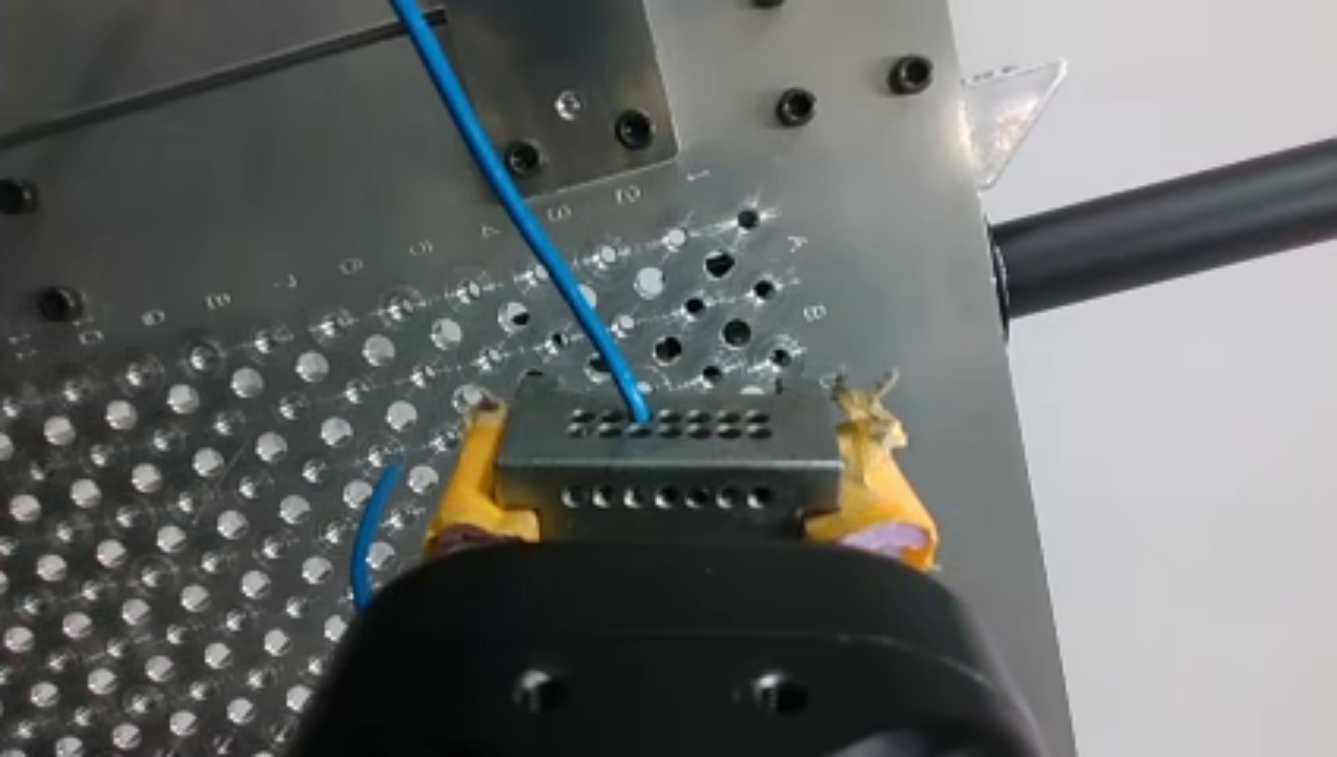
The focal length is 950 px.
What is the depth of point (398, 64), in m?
0.271
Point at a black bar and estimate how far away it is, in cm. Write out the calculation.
Position in the image: (1212, 219)
Edge pixels: (1162, 185), (1185, 274)
Apparent size = √((1185 − 1162)² + (274 − 185)²) = 92 px
Real size ≈ 3.2 cm
Depth = focal length × real size ÷ apparent size = 950 × 3.2 ÷ 92 = 33.0 cm
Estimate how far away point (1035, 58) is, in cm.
30.0
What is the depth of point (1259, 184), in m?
0.306
